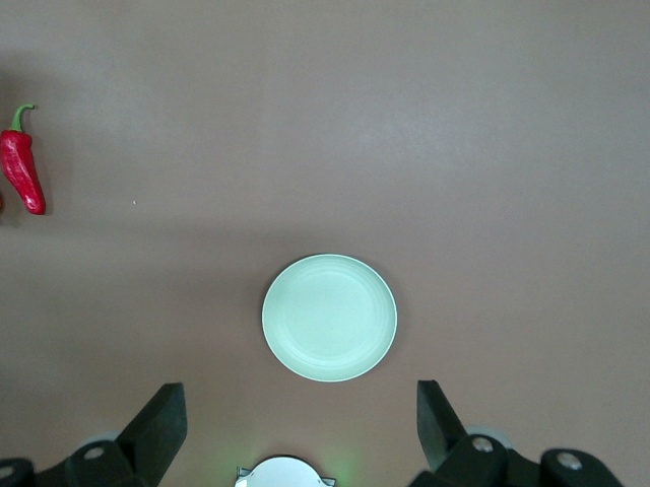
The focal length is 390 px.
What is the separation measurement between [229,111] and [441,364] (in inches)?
21.62

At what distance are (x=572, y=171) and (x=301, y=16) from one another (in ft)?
1.578

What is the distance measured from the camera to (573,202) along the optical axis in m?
0.619

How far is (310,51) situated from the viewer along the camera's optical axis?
59.2 cm

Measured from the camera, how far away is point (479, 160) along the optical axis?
2.011 ft

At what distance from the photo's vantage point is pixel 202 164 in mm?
631

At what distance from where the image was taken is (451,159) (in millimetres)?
614

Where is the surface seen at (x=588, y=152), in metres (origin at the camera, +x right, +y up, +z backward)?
(0.405, 0.144, -0.604)

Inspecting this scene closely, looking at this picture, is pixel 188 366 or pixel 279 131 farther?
pixel 188 366

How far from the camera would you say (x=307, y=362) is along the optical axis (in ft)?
2.223

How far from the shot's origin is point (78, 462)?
100mm

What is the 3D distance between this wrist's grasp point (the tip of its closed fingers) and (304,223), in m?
0.488

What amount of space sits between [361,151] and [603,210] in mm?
398

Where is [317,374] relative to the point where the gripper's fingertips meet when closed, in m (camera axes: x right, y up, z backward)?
(-0.007, -0.164, -0.512)

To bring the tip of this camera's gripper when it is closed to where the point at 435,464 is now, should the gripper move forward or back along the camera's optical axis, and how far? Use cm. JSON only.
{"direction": "back", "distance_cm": 4.3}

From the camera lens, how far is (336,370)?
0.675m

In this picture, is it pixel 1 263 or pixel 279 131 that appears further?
pixel 1 263

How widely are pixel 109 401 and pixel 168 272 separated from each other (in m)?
0.279

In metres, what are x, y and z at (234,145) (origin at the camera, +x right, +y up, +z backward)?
(-0.148, 0.158, -0.623)

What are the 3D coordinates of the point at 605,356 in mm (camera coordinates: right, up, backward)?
(475, -191, -664)

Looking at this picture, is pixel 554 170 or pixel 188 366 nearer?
pixel 554 170

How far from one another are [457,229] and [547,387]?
326mm

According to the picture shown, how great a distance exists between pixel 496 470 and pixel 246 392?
2.201ft

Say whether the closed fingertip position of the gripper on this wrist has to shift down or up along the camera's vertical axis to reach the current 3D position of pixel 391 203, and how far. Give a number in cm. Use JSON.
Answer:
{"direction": "up", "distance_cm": 12.7}

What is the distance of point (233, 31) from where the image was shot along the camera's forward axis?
0.591 m
